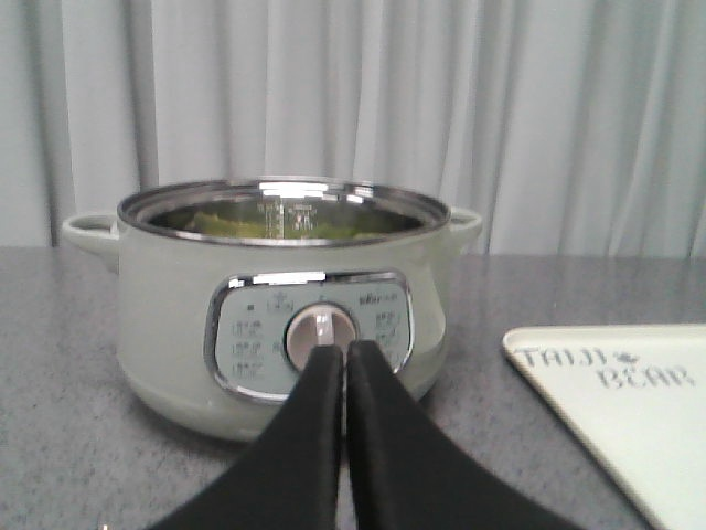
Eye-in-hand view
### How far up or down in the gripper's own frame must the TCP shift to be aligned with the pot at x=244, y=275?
down 5.3 cm

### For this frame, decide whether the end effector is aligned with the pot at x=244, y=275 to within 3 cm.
nope

